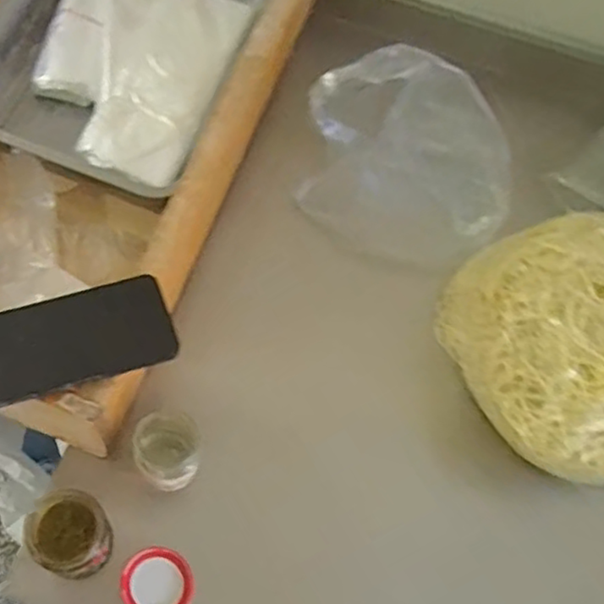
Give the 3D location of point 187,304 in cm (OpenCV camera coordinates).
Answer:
(-14.1, 0.5, 78.1)

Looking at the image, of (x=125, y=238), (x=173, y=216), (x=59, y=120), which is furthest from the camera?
(x=59, y=120)

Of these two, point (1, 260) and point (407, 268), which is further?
point (407, 268)

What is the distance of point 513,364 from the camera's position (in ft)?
2.114

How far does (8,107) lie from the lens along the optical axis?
2.335ft

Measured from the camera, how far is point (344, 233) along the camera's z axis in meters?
0.787

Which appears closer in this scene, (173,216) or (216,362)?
(173,216)

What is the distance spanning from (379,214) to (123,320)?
1.221 feet

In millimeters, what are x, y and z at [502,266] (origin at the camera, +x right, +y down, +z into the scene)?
(184, -30, 681)

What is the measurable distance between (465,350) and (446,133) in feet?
0.845

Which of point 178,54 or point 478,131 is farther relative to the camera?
point 478,131

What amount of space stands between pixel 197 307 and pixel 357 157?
0.247 m

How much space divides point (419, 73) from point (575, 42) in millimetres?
265

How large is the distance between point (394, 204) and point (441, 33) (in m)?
0.238

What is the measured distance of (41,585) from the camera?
1.793 feet

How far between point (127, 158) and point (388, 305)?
1.095ft

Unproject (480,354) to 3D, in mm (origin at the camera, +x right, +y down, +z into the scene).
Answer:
(166, 54, 679)

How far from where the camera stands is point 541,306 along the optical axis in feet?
2.114

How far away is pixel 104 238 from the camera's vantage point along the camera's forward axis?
670 mm

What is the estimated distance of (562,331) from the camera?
0.628m

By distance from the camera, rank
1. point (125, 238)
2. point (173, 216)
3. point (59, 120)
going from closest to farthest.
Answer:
point (173, 216) < point (125, 238) < point (59, 120)

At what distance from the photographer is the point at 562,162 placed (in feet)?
2.873

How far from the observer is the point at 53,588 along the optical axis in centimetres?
55.4
